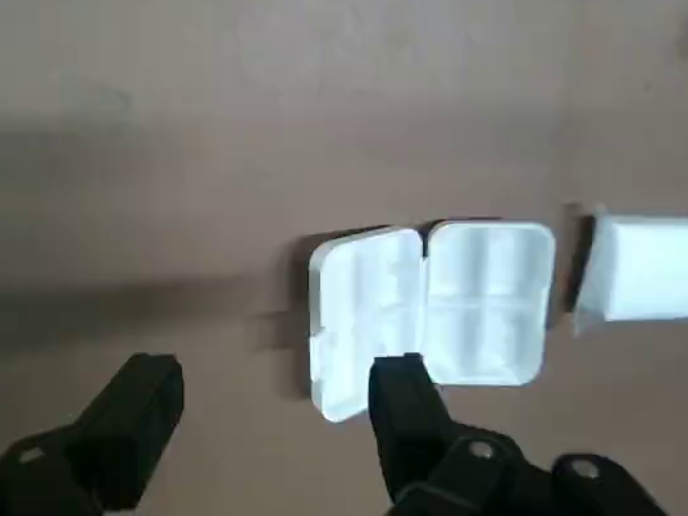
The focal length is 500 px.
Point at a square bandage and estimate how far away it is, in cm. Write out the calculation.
Position in the image: (655, 265)
Edge pixels: (643, 319), (647, 218)
Apparent size = √((647 − 643)² + (319 − 218)²) = 101 px
Actual size ≈ 7.1 cm
Distance = focal length × actual size ÷ apparent size = 500 × 7.1 ÷ 101 = 35.1 cm
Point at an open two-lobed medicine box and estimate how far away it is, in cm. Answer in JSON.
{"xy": [488, 300], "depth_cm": 31.2}
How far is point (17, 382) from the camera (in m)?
0.266
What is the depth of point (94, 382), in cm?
27.7
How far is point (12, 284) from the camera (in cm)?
25.4
